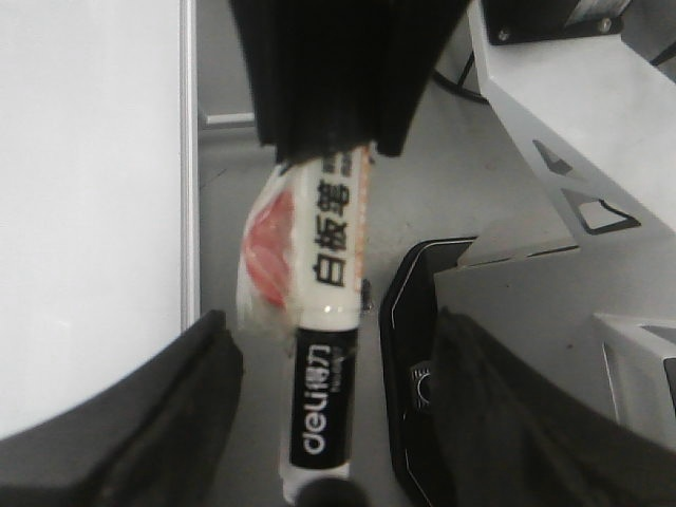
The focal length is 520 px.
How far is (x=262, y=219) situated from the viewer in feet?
0.372

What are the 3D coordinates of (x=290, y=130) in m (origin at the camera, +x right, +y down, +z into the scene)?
(-0.009, -0.020, 0.102)

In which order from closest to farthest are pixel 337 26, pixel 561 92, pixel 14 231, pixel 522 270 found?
pixel 337 26 < pixel 14 231 < pixel 561 92 < pixel 522 270

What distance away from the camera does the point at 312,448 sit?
0.104 meters

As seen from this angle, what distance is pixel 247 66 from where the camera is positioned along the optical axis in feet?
0.310

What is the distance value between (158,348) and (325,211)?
1.018 ft

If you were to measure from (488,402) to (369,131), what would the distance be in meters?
0.055

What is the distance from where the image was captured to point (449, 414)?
0.350 feet

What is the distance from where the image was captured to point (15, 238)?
30.3 centimetres

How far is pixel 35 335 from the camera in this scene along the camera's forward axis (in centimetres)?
30.1

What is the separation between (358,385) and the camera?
3.423ft

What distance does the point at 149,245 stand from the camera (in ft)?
1.257

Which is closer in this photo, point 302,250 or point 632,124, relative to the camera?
point 302,250

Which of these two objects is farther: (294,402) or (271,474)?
(271,474)

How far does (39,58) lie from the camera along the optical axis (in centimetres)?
33.8

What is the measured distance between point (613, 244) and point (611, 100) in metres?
0.159

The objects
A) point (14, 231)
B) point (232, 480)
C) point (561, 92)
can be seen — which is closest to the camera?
point (14, 231)

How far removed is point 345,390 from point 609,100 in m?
0.396

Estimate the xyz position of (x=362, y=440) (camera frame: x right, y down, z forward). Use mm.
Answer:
(47, 411, 1014)

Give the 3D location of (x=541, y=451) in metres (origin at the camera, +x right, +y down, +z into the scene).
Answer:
(0.028, 0.030, 0.071)

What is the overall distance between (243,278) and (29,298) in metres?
0.246

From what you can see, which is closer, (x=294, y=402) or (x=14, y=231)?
(x=294, y=402)

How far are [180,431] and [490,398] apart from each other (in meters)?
0.052
